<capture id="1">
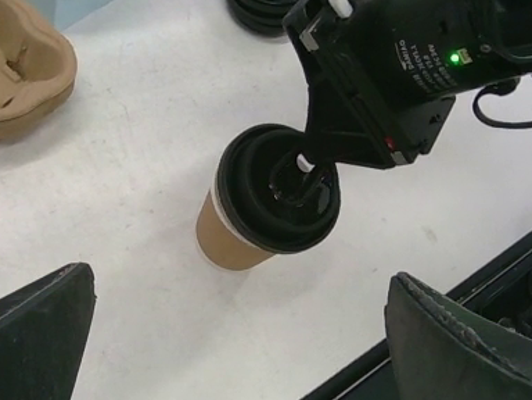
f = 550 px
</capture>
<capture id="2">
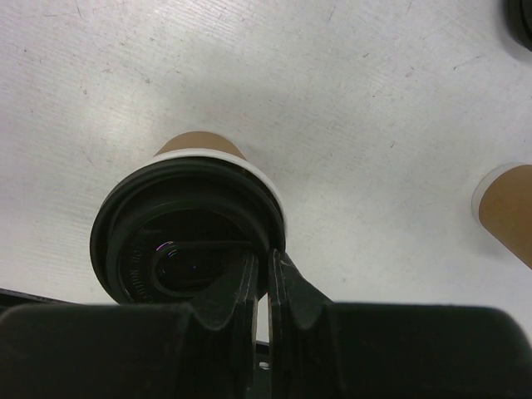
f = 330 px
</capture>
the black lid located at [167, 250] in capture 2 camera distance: 0.139 m.
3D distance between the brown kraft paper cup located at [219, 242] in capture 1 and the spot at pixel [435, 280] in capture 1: 0.247 m.
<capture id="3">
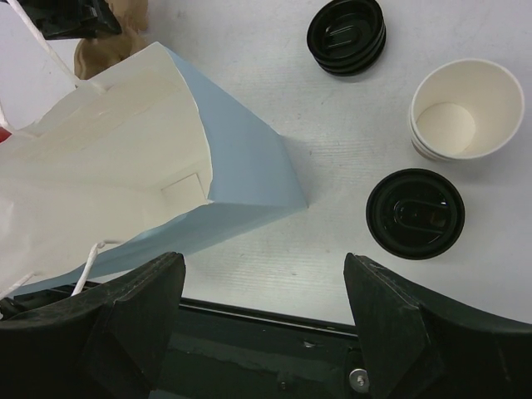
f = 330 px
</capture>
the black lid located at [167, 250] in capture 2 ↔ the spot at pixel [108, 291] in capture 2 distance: 0.038 m.
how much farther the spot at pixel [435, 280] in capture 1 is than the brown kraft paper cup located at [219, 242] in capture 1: 0.131 m.
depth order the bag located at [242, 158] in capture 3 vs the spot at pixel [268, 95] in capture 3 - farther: The spot at pixel [268, 95] in capture 3.
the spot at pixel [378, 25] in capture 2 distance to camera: 0.216 m.
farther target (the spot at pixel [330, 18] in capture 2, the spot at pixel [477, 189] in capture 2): The spot at pixel [477, 189] in capture 2.
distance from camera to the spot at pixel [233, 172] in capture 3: 0.223 m.
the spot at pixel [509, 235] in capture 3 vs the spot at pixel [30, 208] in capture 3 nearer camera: The spot at pixel [30, 208] in capture 3.
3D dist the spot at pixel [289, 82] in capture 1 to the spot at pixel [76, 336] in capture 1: 0.478 m.
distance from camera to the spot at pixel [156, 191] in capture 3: 0.520 m.
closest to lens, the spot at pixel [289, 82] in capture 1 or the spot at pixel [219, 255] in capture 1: The spot at pixel [219, 255] in capture 1.
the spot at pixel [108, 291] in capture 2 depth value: 0.149 m.
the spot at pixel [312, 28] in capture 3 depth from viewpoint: 0.404 m.
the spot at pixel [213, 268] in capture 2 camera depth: 0.149 m.
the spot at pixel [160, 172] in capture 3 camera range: 0.518 m.
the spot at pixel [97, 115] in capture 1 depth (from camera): 0.475 m.
